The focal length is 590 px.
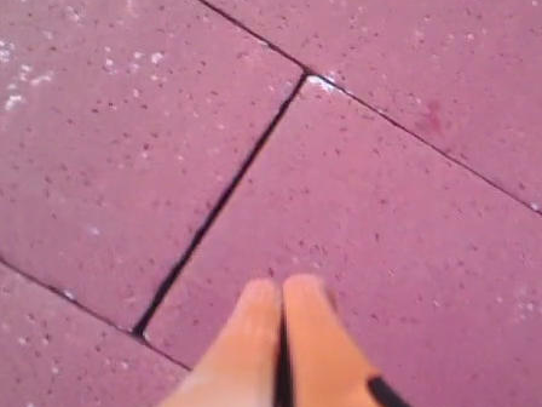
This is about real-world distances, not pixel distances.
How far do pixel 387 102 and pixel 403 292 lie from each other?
0.07m

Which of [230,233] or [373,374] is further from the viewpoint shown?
[230,233]

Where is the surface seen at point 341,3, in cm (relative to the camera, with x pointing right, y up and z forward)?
(2.8, 7.9, 22.9)

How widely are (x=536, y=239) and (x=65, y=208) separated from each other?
0.18 m

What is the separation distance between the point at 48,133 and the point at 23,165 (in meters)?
0.01

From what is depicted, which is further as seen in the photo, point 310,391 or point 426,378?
point 426,378

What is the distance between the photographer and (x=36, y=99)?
8.64 inches

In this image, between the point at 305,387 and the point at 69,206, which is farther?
the point at 69,206

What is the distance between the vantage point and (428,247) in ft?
0.75

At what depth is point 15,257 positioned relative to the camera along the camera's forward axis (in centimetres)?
21.9

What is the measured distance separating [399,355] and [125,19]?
16.3 centimetres

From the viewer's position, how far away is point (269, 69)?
8.91 inches

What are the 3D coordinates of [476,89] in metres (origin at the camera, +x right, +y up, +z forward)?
(0.081, 0.045, 0.233)

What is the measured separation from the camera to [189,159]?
0.734 feet

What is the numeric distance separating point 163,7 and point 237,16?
0.03 metres

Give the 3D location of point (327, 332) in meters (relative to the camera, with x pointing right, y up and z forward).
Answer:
(0.009, -0.020, 0.094)

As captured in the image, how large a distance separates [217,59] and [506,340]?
0.509 feet

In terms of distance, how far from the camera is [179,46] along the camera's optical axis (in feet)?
0.73

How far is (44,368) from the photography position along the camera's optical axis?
218 millimetres

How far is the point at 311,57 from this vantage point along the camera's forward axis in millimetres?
228

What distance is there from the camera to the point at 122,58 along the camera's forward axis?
0.729 ft
